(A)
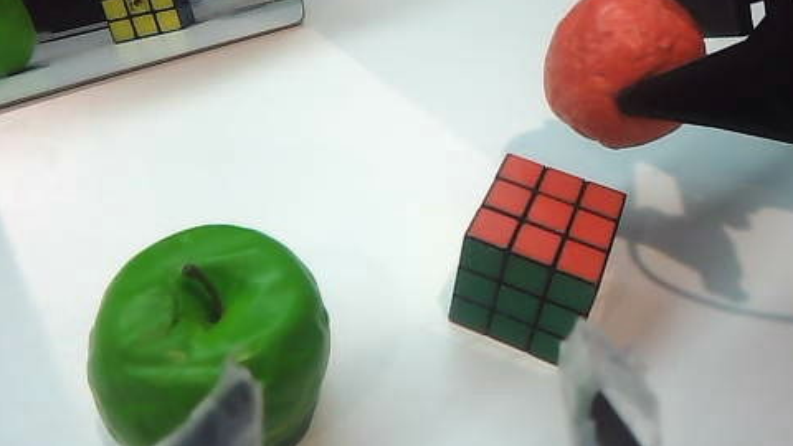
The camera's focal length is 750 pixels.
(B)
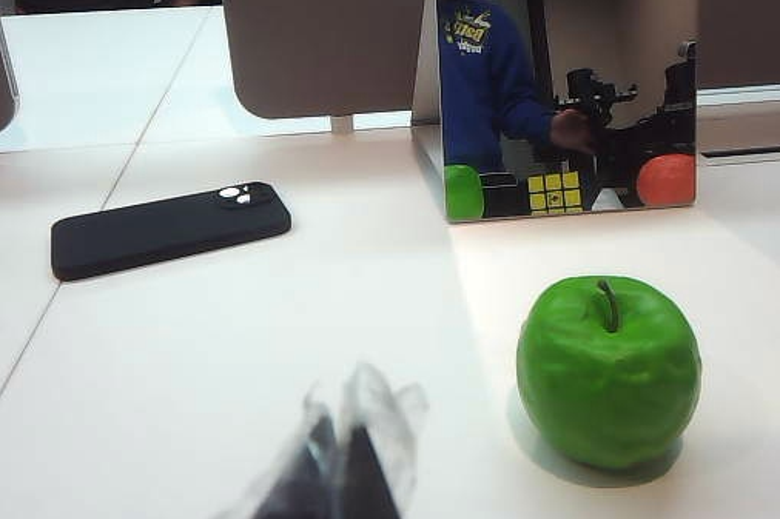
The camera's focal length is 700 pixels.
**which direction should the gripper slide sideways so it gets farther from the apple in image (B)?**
left

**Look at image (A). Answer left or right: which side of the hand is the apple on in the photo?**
left

